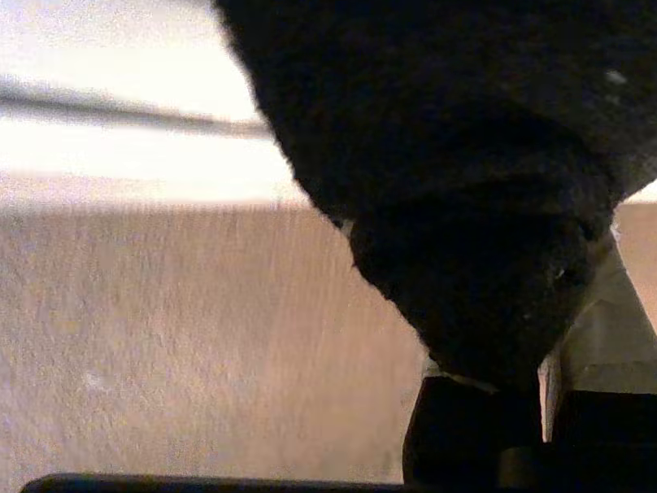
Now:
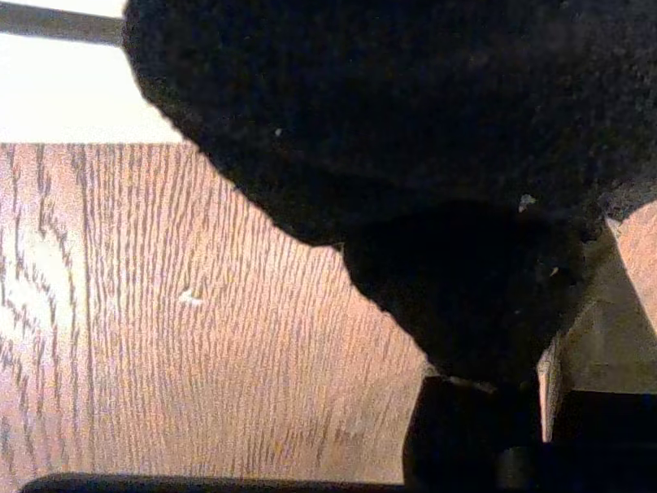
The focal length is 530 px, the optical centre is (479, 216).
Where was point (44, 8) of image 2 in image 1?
[0, 90]
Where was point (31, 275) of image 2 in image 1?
out of view
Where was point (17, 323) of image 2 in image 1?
out of view
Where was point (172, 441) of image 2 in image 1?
out of view
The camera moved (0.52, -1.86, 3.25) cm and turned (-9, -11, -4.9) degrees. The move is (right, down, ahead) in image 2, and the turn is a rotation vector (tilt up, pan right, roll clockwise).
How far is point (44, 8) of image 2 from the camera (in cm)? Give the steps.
Same point in image 1: (0, 90)
Lens distortion: small
Without the rotation = (0, 90) rotated by (9, 11, 4.9) degrees = (155, -12)
Shift in x = 155 - 44 = 111 px
Pixels from centre = 155 - 479 = -324 px
Depth = (focal length * move right - pixels from centre * move ahead) / shift = (530 * 0.52 - (-324) * 3.25) / 111 = (275.6 - (-1053)) / 111 = 1328.6 / 111 = 12.0 cm
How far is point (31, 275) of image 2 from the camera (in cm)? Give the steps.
Same point in image 1: out of view, so can't triangulate
Estimated depth ~ 21.0 cm
